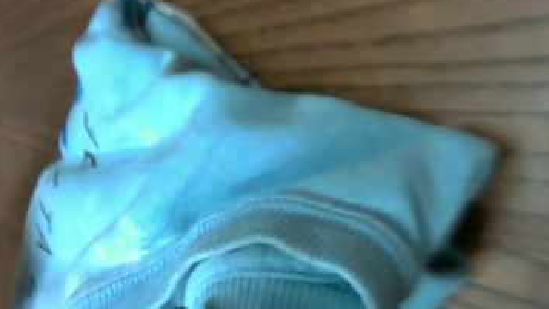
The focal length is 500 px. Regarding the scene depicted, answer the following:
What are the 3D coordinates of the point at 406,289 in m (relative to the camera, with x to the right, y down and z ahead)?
(0.027, 0.028, 0.102)

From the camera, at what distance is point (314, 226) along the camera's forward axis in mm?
101

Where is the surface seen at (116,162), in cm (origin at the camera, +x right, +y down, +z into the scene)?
(-5.3, 0.3, 17.0)

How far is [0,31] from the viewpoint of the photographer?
0.344 meters

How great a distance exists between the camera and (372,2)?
0.495 ft

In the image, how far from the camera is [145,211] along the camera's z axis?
0.141m

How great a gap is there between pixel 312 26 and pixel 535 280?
0.336 ft

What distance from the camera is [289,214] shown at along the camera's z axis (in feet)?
0.341

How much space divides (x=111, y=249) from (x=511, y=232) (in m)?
0.111

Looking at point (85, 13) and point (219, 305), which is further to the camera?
point (85, 13)

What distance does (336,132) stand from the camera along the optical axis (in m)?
0.125

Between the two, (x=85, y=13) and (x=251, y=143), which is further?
(x=85, y=13)

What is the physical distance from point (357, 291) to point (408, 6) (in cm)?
8.8

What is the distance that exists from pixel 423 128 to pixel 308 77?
5.5 centimetres

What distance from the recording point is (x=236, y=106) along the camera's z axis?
0.137 metres

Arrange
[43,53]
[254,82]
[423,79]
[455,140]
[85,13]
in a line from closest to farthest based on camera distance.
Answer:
[455,140]
[423,79]
[254,82]
[85,13]
[43,53]

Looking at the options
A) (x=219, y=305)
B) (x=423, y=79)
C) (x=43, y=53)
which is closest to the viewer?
(x=219, y=305)

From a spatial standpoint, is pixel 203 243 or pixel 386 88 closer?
pixel 203 243

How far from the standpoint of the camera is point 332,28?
6.37 inches

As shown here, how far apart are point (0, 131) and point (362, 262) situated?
331 mm

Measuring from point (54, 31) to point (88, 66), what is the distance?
0.133 m

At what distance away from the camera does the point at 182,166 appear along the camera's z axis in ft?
0.446

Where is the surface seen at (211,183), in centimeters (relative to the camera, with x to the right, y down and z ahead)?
(-1.6, 0.8, 13.1)
